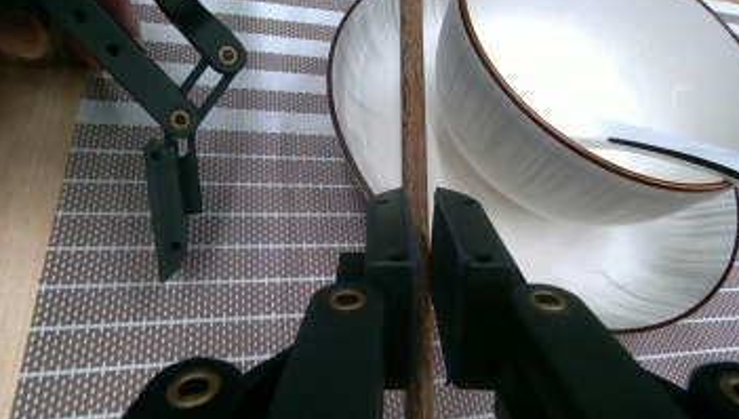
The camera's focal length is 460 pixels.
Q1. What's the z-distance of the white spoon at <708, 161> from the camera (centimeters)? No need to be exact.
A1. roughly 13 centimeters

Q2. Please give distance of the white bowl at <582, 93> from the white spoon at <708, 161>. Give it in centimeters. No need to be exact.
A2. roughly 7 centimeters

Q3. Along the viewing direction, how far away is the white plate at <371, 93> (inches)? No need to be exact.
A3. roughly 8 inches

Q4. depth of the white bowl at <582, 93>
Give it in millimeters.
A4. roughly 187 millimeters

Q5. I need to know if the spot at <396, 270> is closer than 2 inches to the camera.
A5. nope

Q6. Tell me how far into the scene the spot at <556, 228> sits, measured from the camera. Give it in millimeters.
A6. roughly 189 millimeters

